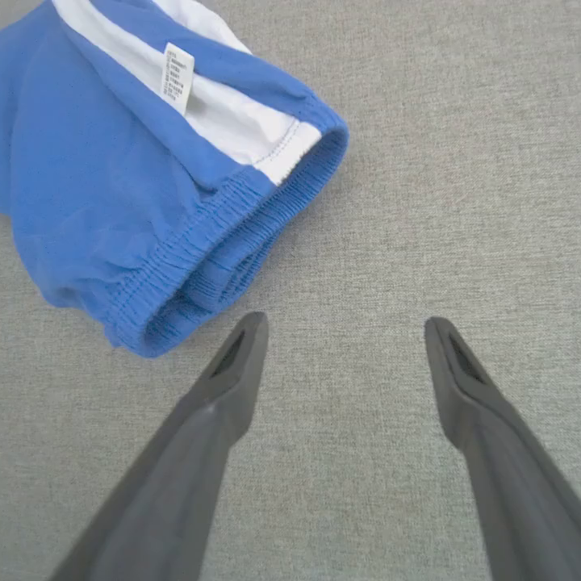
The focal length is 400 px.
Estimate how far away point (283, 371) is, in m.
0.179
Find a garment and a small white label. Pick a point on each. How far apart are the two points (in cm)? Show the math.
Garment: at (149, 194), depth ≈ 16.6 cm
Small white label: at (178, 73), depth ≈ 18.1 cm
Gap across the image ≈ 6.0 cm
Depth gap = 18.1 − 16.6 = 1.5 cm
Straight-line distance = √(gap across the image² + depth gap²) = √(6.0² + 1.5²) = 6.2 cm
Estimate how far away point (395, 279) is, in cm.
17.4
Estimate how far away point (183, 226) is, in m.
0.148
